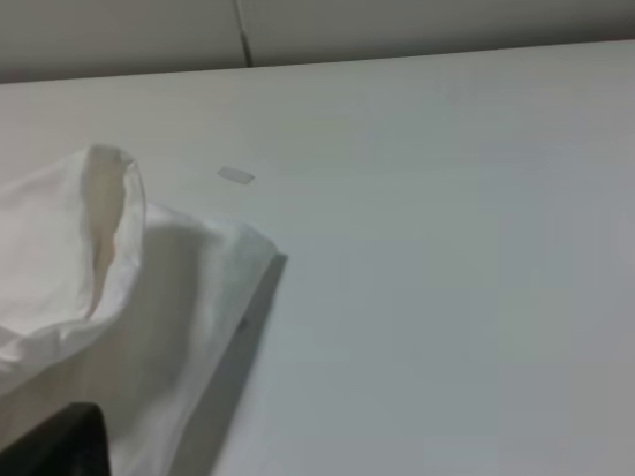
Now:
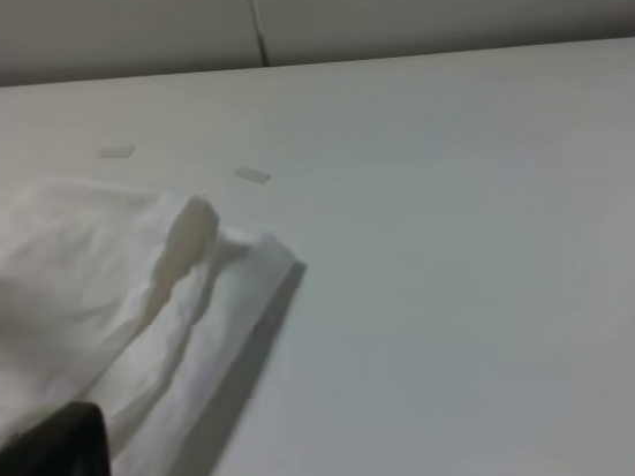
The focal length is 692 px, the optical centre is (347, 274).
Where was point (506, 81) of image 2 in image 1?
[489, 83]
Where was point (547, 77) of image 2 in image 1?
[530, 80]
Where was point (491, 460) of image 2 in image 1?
[472, 461]
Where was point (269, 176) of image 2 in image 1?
[252, 177]
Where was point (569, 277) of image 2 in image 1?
[551, 278]
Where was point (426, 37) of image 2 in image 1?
[410, 39]
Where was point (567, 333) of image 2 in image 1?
[548, 335]
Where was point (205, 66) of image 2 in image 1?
[189, 65]
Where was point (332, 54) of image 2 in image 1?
[316, 55]
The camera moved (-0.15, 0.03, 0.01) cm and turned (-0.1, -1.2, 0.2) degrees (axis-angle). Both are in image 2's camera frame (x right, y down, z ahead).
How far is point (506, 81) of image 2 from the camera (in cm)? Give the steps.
Match in image 1: (489, 83)
Lens distortion: small
With the camera's turn undone = (489, 83) rotated by (0.1, 1.2, -0.2) degrees = (504, 80)
Shift in x = 504 − 506 = -2 px, too small to triangulate
Depth by eye ≈ 58.5 cm
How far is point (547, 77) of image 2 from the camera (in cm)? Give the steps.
Match in image 1: (530, 80)
Lens distortion: small
With the camera's turn undone = (530, 80) rotated by (0.1, 1.2, -0.2) degrees = (545, 77)
Shift in x = 545 − 547 = -2 px, too small to triangulate
Depth by eye ≈ 58.3 cm
